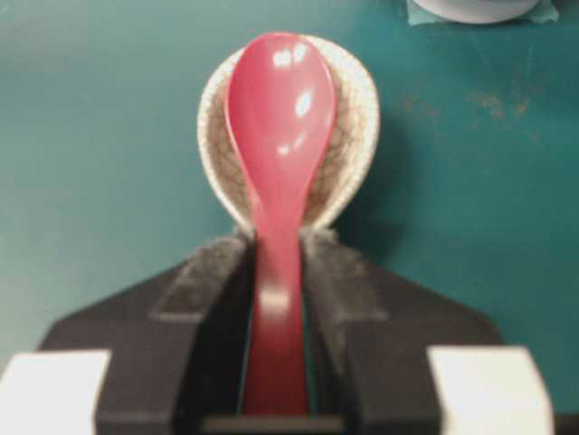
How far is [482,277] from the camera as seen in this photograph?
196 mm

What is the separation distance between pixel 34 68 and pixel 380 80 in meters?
0.15

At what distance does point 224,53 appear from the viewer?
262mm

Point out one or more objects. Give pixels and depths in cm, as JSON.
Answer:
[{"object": "small speckled beige egg-shaped dish", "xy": [357, 146], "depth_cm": 20.1}]

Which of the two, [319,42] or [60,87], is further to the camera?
[60,87]

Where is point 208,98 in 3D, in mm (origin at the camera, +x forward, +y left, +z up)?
(210, 28, 46)

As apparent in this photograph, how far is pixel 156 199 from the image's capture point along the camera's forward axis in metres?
0.22

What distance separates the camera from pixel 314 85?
20.0cm

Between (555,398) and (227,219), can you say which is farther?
(227,219)

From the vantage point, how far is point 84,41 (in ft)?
0.89

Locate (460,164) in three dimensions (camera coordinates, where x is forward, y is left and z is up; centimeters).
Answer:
(22.1, -6.6, 2.3)

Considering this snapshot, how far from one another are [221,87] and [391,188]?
7.2 centimetres

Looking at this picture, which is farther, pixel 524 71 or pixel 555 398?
pixel 524 71

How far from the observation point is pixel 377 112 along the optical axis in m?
0.20

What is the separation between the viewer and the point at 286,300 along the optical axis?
16.1 centimetres

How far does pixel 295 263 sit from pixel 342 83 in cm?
8.0

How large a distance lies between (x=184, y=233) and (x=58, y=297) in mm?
48

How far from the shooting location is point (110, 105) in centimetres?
24.8
